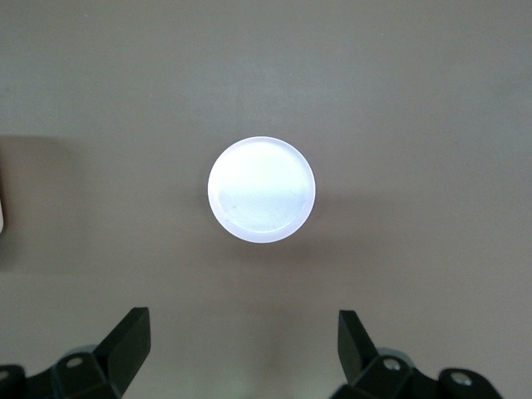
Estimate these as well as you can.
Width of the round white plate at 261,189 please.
Close to 18.4 cm.
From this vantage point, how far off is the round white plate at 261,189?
56.4 cm, roughly.
